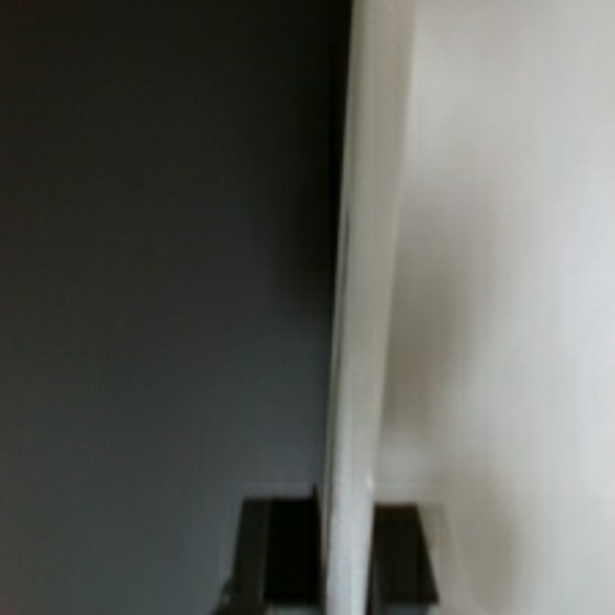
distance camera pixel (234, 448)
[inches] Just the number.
4.8
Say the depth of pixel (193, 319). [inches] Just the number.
4.5
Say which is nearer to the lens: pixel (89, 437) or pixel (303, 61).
pixel (303, 61)
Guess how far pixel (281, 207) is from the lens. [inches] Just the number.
4.2
